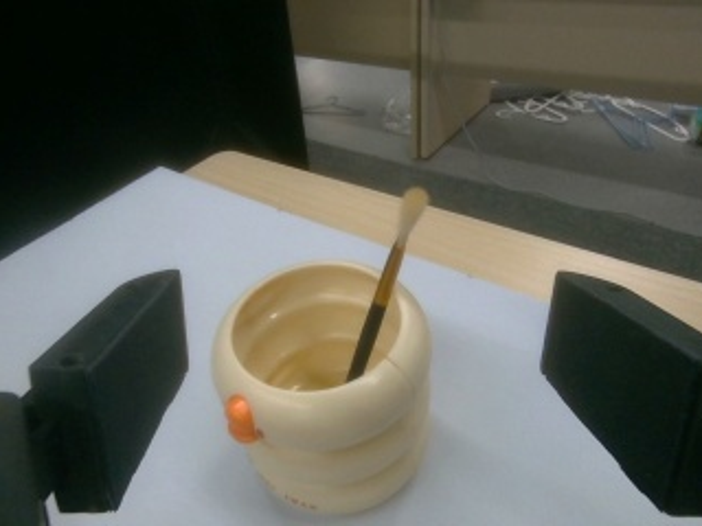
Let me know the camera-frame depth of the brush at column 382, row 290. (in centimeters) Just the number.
23.1
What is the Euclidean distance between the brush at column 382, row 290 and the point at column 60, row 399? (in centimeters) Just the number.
17.8
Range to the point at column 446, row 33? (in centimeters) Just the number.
167.2
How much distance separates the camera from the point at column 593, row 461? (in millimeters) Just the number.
263
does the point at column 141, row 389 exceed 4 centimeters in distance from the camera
yes
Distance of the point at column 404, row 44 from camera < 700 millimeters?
no
